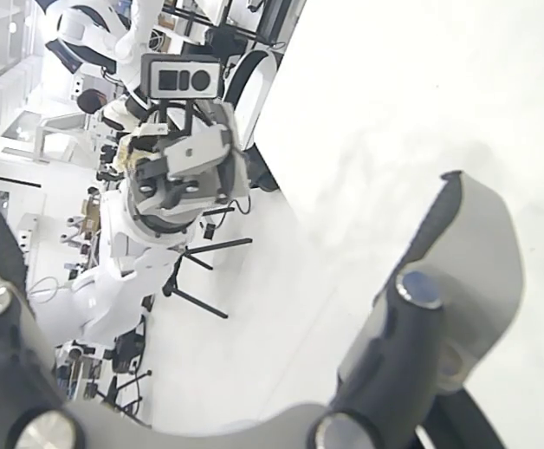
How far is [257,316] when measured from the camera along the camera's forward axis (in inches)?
86.59

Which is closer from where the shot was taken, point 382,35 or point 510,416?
point 510,416

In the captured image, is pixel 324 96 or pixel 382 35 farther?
pixel 324 96

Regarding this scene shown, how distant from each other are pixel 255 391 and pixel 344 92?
193.6cm

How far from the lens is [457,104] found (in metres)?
0.287

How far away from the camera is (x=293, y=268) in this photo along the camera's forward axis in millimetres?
1924

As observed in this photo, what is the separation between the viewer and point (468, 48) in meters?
0.281

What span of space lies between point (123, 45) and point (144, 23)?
10.8 centimetres

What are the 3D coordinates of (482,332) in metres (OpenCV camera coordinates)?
(0.042, 0.021, 0.088)

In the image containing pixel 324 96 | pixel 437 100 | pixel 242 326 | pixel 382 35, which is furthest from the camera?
pixel 242 326

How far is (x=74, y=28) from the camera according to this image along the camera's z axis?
1233 millimetres

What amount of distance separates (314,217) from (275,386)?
1.648 meters

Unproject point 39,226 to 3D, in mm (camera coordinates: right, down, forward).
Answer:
(-2754, 16, 4297)

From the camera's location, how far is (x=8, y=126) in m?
4.603

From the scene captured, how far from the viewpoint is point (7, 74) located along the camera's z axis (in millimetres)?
4523

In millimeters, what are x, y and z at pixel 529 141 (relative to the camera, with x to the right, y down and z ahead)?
(149, -51, 239)

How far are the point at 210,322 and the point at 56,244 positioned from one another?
2.629 meters

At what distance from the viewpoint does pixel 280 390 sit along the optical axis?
188.9cm

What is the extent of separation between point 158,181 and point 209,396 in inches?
102.69

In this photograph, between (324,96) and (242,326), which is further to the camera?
(242,326)

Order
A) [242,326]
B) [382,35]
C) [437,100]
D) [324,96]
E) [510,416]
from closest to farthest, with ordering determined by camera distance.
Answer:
[510,416] → [437,100] → [382,35] → [324,96] → [242,326]

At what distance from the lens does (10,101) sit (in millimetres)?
4554

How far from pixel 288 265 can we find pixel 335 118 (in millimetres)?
1571
